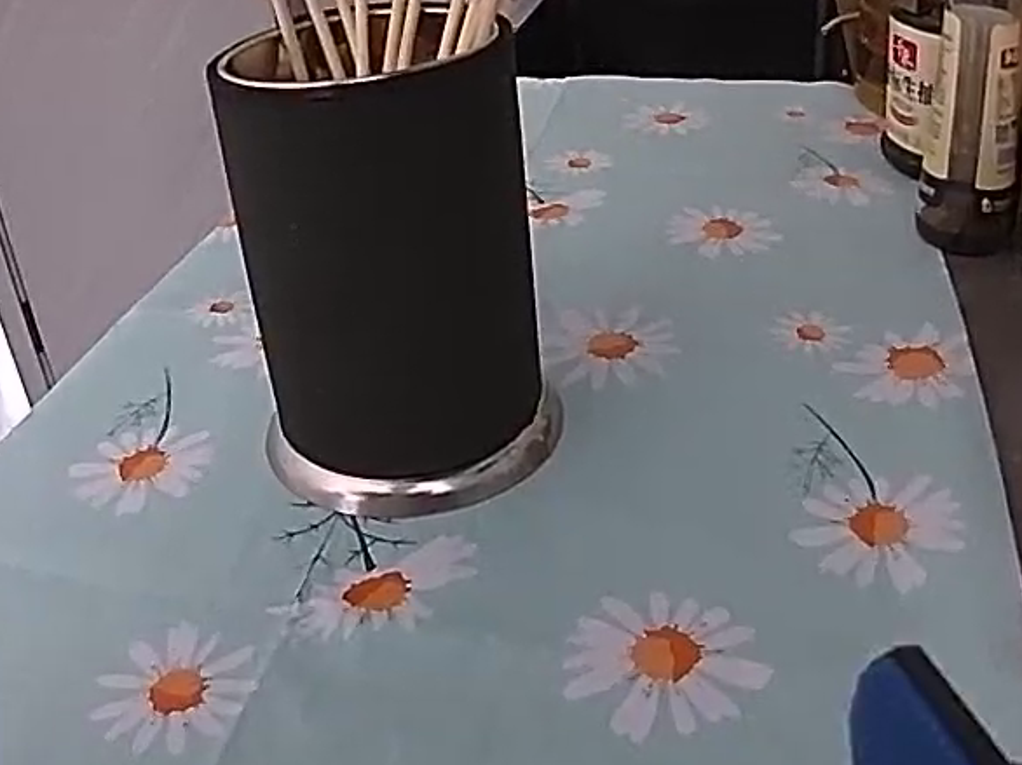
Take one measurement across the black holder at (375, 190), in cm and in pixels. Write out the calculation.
True size ≈ 10.0 cm
Edges: (249, 284), (531, 250)
Apparent size = √((531 - 249)² + (284 - 250)²) = 284 px
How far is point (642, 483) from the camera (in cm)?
38.9
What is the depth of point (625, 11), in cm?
114.0
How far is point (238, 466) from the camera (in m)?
0.43
